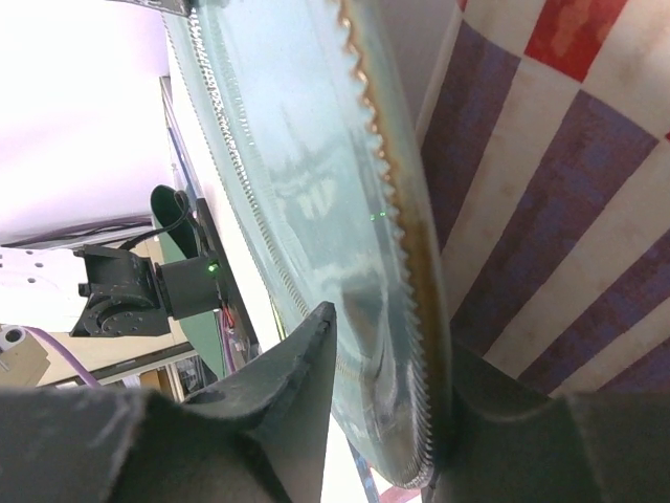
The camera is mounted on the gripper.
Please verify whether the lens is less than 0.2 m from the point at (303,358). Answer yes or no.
Yes
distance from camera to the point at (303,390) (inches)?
3.1
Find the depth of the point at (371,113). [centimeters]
7.8
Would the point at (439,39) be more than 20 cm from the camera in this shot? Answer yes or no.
No
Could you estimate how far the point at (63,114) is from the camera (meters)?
0.647
